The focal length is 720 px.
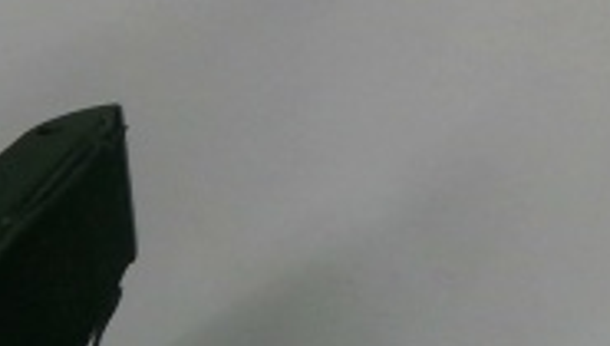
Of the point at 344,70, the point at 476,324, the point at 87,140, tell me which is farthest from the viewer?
the point at 344,70

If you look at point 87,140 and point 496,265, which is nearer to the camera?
point 87,140

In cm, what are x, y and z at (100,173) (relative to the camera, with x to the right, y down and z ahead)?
(-2.4, 0.0, 8.6)

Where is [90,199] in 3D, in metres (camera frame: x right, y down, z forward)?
(-0.024, 0.003, 0.084)

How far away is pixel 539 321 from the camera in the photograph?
0.481ft

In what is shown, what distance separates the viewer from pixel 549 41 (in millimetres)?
186

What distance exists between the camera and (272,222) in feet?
0.509

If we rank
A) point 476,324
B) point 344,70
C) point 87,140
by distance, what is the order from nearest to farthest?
1. point 87,140
2. point 476,324
3. point 344,70

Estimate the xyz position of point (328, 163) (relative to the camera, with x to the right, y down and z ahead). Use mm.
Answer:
(5, -3, 163)

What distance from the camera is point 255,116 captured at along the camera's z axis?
16.9 centimetres

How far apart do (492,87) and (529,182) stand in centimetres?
2.8

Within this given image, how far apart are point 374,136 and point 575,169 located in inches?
1.89

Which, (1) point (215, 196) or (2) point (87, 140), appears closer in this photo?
(2) point (87, 140)

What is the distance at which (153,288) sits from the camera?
0.147m

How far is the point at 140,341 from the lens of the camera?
142 mm

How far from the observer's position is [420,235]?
0.155 m

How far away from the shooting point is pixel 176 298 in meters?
0.146

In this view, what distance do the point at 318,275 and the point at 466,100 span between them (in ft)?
0.194

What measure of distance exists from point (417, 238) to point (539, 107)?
0.163 ft

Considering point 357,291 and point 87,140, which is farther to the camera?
point 357,291

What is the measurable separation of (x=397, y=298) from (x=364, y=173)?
30 mm

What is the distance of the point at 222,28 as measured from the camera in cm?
18.3
